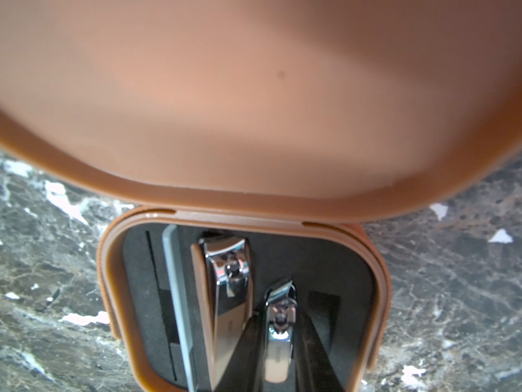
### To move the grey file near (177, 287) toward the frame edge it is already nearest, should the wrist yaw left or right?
Right.

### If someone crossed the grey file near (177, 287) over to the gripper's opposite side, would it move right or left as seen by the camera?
Right.

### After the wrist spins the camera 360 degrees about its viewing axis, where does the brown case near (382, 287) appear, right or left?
Right.

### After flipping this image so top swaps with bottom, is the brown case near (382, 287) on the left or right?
Right.

